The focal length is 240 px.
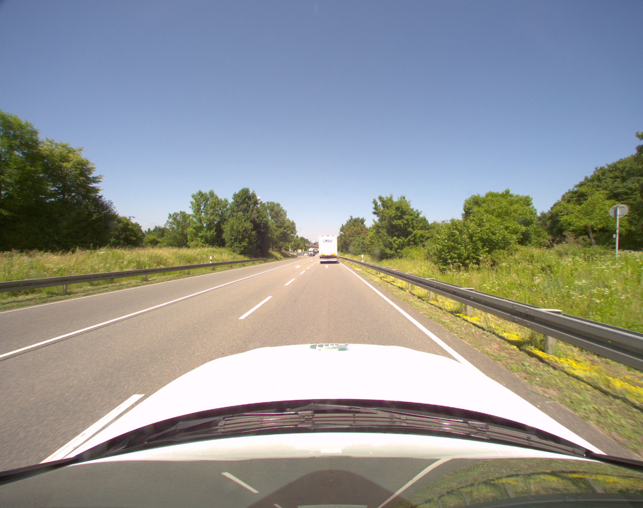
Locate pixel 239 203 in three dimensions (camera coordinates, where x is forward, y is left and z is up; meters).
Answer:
(44.60, 16.08, 9.01)

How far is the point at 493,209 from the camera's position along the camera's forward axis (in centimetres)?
2211

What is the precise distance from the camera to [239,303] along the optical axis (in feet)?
24.3

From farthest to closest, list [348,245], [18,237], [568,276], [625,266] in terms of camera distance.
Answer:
1. [348,245]
2. [18,237]
3. [625,266]
4. [568,276]

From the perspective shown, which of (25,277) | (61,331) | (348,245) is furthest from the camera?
(348,245)

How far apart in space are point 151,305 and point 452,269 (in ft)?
38.0

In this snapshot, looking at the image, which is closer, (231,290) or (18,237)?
(231,290)

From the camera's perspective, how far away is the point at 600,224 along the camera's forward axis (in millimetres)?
12453

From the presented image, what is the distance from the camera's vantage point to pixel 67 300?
846 centimetres

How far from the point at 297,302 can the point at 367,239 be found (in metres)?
36.5

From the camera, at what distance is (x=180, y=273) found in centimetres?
1889

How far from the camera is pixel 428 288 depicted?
6.76m

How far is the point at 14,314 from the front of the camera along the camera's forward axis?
6346 millimetres

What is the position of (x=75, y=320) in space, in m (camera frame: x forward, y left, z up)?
(5.79, 6.04, -1.62)

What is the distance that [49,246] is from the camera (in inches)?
792

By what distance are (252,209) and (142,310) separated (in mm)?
40061

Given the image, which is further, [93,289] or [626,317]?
[93,289]

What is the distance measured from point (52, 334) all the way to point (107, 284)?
9.93m

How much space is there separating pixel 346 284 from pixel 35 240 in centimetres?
2563

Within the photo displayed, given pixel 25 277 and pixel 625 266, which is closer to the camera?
pixel 625 266

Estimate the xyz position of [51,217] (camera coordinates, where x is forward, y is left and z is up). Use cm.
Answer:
(2073, 2365, 295)

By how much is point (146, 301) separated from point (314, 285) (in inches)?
247

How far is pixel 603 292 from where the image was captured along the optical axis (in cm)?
548
